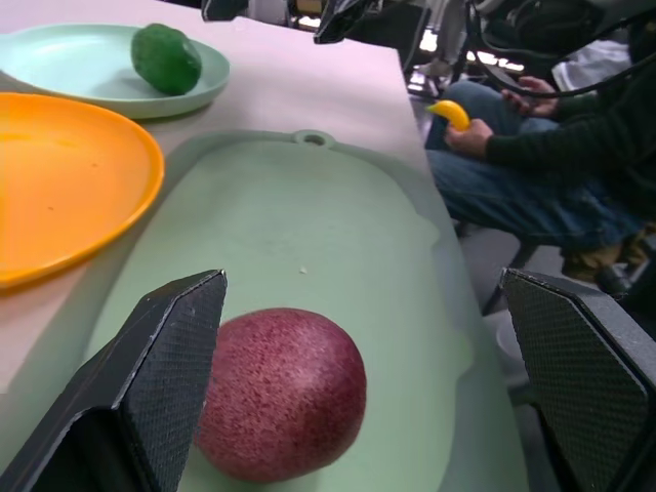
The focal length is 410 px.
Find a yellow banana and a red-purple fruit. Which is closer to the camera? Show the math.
Yellow banana: at (449, 110), depth ≈ 89.7 cm
Red-purple fruit: at (283, 412), depth ≈ 12.1 cm
Depths: 12.1 < 89.7
Closer to the camera: red-purple fruit
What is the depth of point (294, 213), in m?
0.27
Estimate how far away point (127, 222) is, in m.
0.21
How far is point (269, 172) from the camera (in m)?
0.30
